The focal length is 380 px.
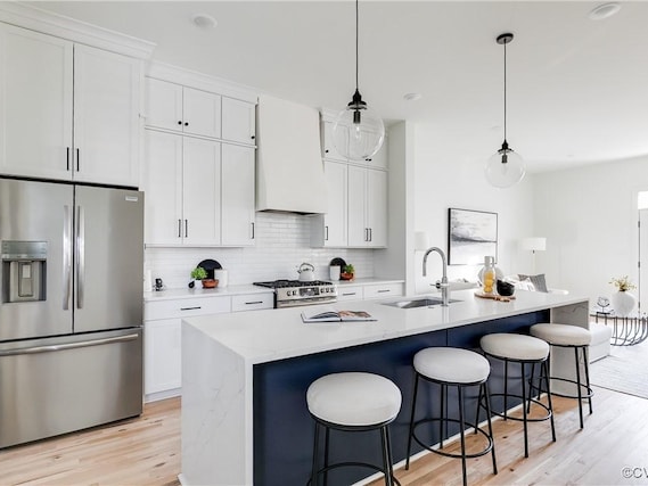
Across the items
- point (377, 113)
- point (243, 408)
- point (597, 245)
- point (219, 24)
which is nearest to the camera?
point (243, 408)

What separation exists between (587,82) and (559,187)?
183 inches

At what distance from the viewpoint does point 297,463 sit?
68.6 inches

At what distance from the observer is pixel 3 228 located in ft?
7.75

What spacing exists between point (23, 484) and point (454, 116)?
492 centimetres

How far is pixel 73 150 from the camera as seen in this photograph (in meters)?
2.70

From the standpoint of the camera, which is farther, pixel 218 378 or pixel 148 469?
pixel 148 469

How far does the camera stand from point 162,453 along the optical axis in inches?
92.4

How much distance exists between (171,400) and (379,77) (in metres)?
3.39

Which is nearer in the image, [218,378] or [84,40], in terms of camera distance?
[218,378]

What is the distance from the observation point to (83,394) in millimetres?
2602

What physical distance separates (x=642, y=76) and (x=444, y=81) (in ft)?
5.83

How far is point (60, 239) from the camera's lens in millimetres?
2533

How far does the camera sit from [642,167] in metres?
6.43

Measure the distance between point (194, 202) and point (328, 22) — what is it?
1.92m

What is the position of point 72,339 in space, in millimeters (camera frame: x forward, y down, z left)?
(2567, 657, 1708)

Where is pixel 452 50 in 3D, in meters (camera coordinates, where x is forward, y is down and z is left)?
(2.98, -1.53, -1.03)

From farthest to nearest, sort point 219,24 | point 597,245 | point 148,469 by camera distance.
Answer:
point 597,245, point 219,24, point 148,469

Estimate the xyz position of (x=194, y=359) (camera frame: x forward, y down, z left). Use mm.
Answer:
(1871, 577, 644)

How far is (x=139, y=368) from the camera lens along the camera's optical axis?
9.30 feet

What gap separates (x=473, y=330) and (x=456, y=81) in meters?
2.36

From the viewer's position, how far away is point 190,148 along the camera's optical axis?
3492mm
